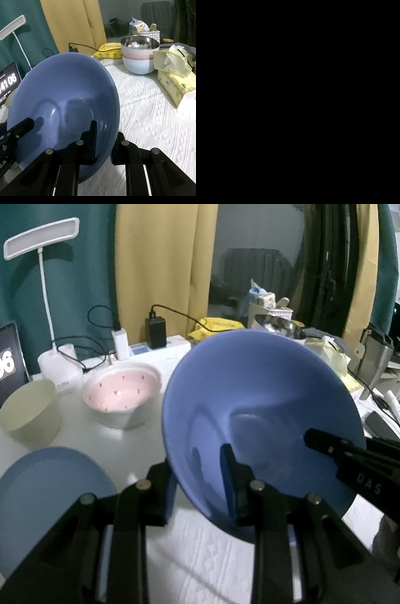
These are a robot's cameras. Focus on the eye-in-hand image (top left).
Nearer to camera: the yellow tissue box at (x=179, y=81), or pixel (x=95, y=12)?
The yellow tissue box at (x=179, y=81)

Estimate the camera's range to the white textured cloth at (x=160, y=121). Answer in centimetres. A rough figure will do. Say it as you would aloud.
Seventeen centimetres

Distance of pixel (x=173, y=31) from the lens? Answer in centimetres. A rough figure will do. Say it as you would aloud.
Sixty-eight centimetres

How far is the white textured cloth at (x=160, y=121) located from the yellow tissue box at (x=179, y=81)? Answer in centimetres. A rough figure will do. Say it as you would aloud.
Ten centimetres

